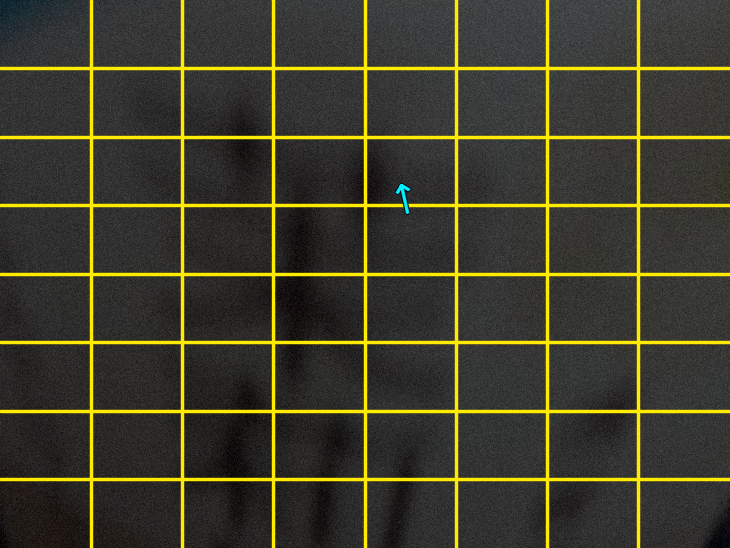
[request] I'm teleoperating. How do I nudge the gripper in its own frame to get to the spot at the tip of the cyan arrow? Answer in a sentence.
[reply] For the tool tip to get to the spot at the tip of the cyan arrow, move it 0.0 inches left, 1.3 inches up and 0.4 inches back.
